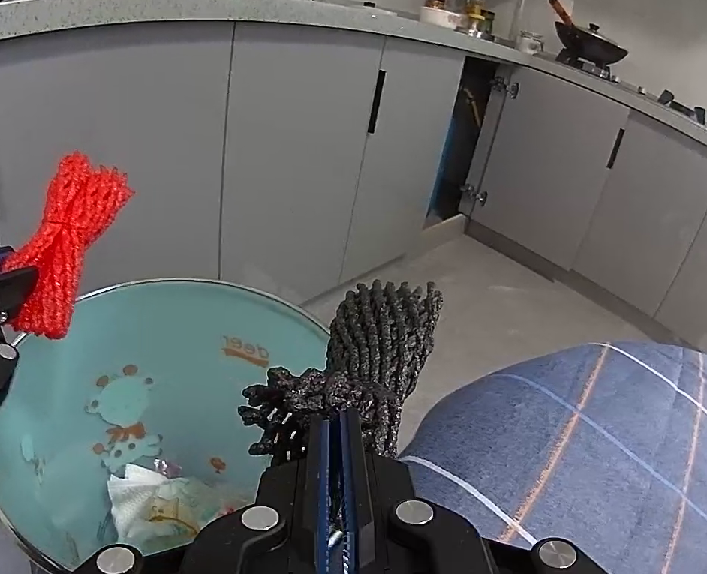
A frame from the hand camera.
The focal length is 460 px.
Find the depth of the point at (464,151). Answer: 173.2 cm.
What's the z-distance of the point at (696,148) from the camera? Answer: 117.1 cm.
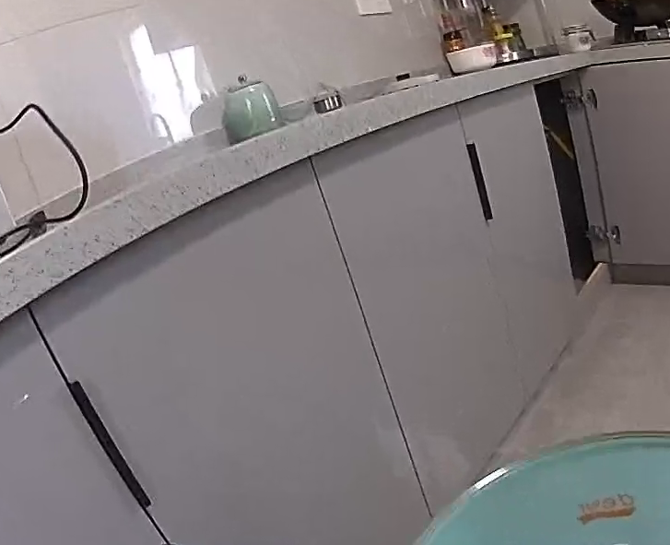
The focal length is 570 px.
Find the depth of the point at (288,469). Answer: 66.8 cm.
What's the z-distance of the point at (126,357) from the camera? Answer: 52.2 cm.
